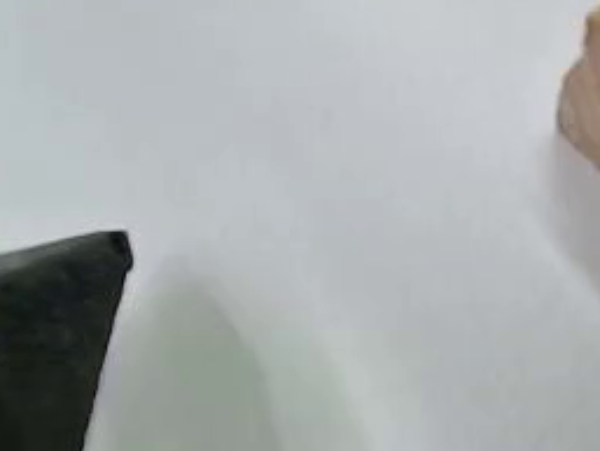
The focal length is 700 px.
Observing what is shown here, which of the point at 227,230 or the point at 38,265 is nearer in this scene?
the point at 38,265

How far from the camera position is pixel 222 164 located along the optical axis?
12.2 centimetres

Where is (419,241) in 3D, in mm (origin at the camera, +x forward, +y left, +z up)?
(110, -19, -3)

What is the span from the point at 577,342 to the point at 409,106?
4.8 centimetres

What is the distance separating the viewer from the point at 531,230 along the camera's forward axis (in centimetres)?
10.9

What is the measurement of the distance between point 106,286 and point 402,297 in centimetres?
4.4

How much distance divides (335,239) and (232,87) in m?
0.037

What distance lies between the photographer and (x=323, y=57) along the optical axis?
130mm

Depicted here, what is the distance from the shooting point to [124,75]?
0.134 meters

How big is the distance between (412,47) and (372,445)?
7.0cm

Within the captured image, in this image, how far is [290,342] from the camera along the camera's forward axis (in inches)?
4.17

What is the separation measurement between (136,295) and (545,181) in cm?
6.8

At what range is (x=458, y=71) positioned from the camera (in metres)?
0.124

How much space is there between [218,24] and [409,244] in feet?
0.196

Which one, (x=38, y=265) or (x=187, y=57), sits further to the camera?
(x=187, y=57)

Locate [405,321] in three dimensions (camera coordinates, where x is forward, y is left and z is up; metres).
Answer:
(0.105, -0.016, -0.014)

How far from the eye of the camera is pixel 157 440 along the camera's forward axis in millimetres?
102

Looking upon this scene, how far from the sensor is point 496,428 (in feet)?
0.313

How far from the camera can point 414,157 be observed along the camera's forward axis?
117 mm

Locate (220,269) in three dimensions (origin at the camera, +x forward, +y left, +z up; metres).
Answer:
(0.113, 0.013, -0.007)
